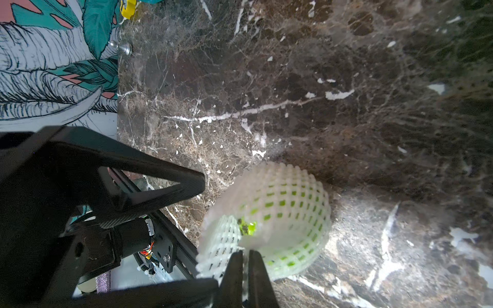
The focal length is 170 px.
finger alignment to the bumpy green custard apple located at (248, 228):
right by 2mm; up by 1mm
remaining stroke from the gripper tips to the bumpy green custard apple located at (248, 228):
18mm
